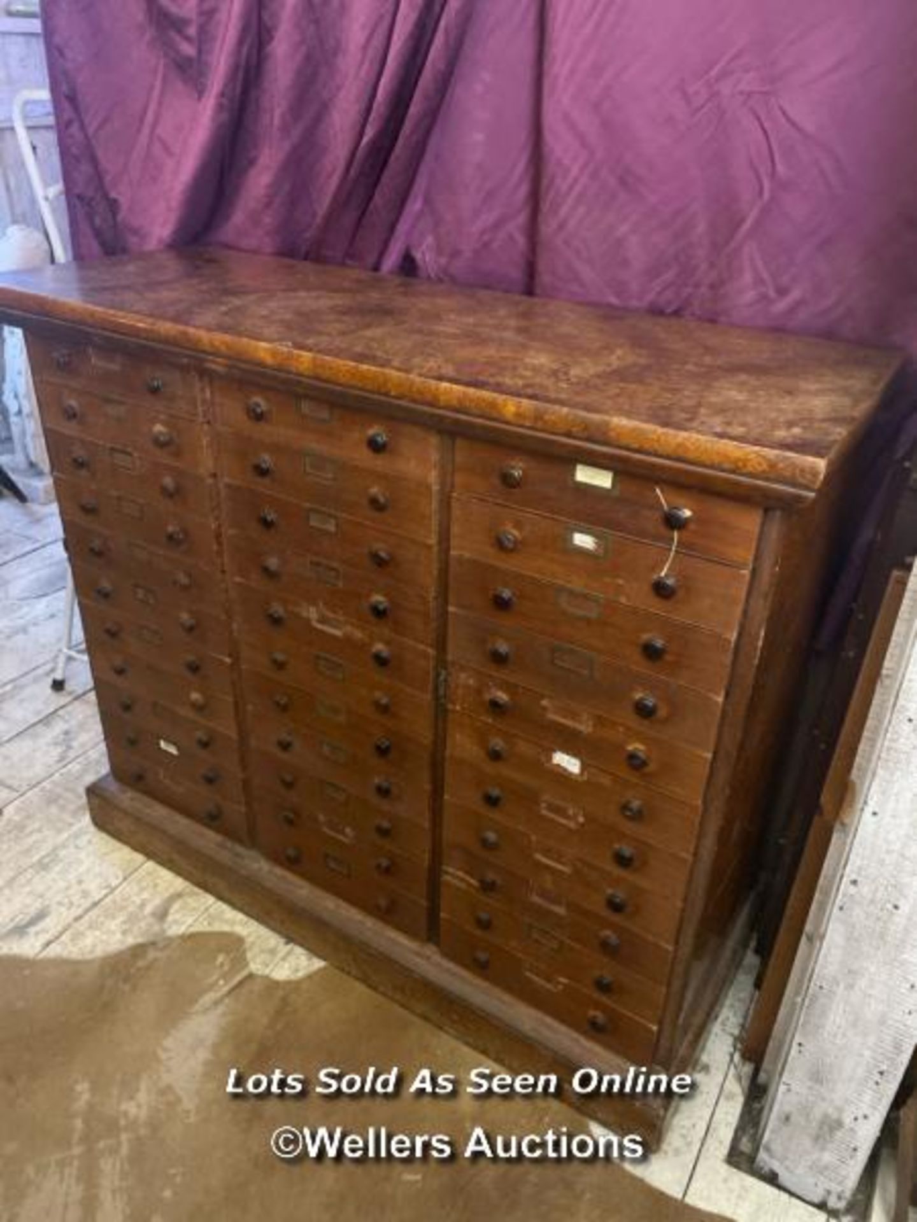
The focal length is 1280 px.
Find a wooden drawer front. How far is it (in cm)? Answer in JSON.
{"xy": [607, 499], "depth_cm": 134.8}
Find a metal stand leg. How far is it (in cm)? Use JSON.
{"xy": [66, 637], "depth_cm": 253.5}
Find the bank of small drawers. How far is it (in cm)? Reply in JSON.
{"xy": [582, 727], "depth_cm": 148.2}
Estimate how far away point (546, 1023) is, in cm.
173.2
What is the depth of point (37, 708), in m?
2.497
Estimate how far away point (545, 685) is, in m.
1.486
